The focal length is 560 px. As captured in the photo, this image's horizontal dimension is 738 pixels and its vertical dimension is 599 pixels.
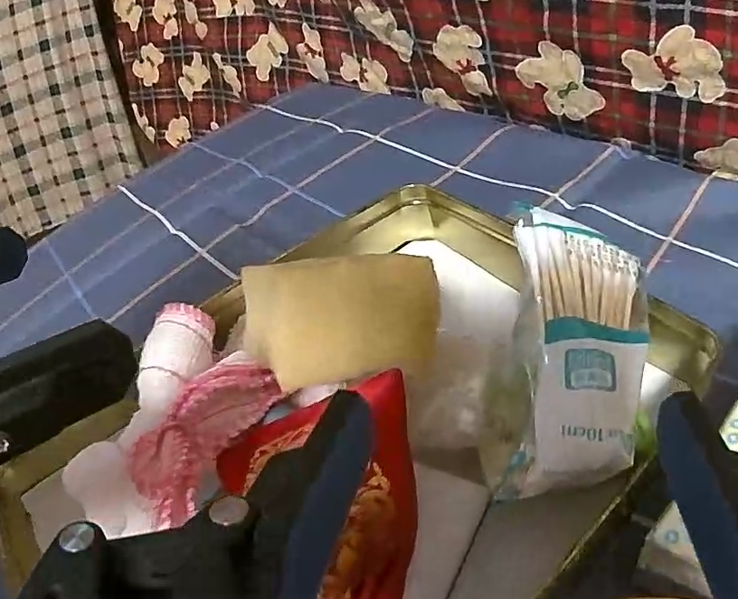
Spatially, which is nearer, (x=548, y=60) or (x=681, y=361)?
(x=681, y=361)

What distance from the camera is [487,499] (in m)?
0.193

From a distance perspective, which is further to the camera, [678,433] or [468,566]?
[468,566]

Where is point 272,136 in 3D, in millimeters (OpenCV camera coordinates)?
(-98, -153, 517)

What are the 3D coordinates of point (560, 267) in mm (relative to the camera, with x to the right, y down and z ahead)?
(69, -11, 192)

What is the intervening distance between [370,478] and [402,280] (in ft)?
0.235

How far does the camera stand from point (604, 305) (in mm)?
183

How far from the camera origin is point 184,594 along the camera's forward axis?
0.217ft

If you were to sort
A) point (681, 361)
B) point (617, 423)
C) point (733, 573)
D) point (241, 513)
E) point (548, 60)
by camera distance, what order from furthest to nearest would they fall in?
point (548, 60), point (681, 361), point (617, 423), point (241, 513), point (733, 573)

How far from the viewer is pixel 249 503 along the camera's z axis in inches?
3.38

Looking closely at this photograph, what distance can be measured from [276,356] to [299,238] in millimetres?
199

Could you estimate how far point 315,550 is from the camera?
86 mm

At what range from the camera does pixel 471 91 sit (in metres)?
0.477

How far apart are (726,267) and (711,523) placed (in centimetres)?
27.4

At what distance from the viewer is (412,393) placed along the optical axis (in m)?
0.203

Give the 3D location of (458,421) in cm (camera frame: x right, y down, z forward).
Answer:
(3.2, 4.6, 20.4)

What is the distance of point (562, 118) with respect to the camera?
16.61 inches

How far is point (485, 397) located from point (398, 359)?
3.7 cm

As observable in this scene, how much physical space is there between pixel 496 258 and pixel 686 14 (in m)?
0.212

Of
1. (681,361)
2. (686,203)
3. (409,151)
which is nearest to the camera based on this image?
(681,361)

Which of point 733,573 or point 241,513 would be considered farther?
point 241,513

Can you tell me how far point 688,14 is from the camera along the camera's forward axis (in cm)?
28.3

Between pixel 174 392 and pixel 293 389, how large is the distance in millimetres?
51
